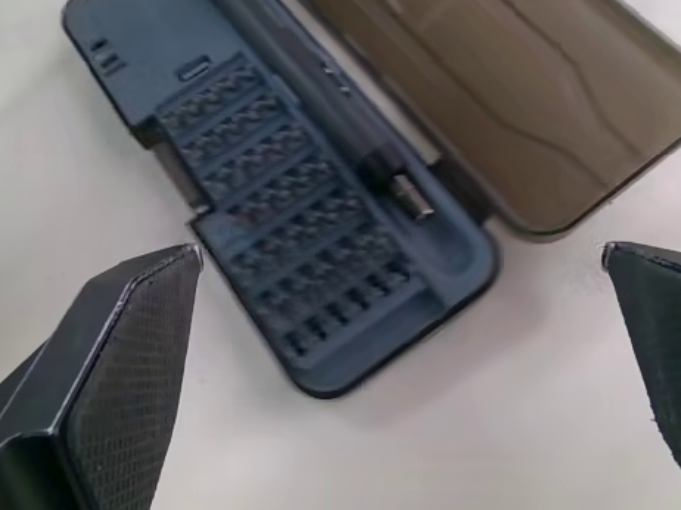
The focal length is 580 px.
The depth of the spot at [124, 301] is 71 mm.
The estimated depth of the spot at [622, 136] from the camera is 202 mm.
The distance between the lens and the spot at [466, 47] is 225 mm.
